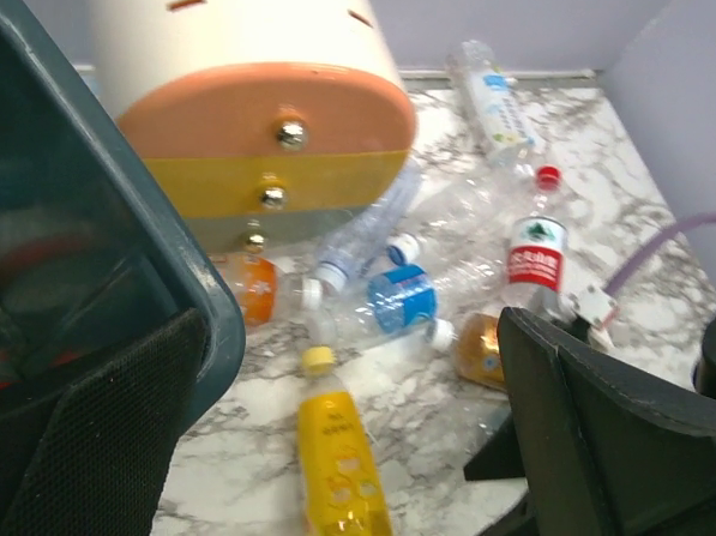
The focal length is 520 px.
Suppose the picture is drawn on a screen starting at its top row. Which shows up first, the marble or the yellow bottle at pixel column 346, row 505? the marble
Cutting away the image from the bottom up, is the marble gone before the yellow bottle at pixel column 346, row 505? no
